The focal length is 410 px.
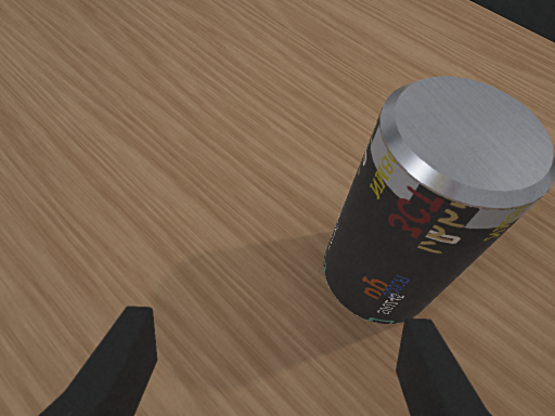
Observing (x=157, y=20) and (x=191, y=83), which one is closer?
(x=191, y=83)

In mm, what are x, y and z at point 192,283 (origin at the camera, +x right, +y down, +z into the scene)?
(-49, 43, 236)

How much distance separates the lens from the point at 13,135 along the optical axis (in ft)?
0.934

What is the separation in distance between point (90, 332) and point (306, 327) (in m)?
0.114

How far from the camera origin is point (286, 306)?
23.4cm

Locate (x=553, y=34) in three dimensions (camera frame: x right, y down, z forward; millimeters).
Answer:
(1180, -744, 1769)

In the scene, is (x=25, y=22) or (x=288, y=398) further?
(x=25, y=22)

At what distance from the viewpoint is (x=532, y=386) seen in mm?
221

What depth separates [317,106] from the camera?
33.1 centimetres

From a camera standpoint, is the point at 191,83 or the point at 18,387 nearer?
the point at 18,387

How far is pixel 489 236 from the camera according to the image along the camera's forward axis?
0.153 metres

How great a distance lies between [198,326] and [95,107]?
0.613 feet

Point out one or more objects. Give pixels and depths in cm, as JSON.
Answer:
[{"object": "can", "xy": [434, 194], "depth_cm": 13.9}]

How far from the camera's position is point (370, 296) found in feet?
0.681

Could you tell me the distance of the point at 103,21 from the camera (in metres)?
0.368

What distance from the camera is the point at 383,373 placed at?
0.218 m

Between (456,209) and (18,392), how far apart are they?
0.692 ft

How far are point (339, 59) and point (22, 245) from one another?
0.287 m
